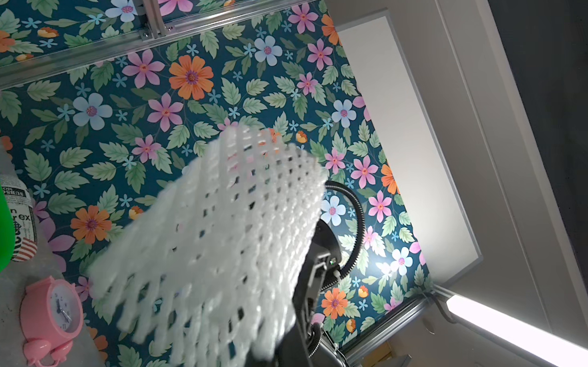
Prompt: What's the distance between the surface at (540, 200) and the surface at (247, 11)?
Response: 187.9 cm

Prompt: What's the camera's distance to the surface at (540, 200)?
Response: 163.2 cm

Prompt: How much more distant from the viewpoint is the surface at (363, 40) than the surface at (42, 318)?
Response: 47.2 cm

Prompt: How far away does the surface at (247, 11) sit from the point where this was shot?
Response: 73.7 cm

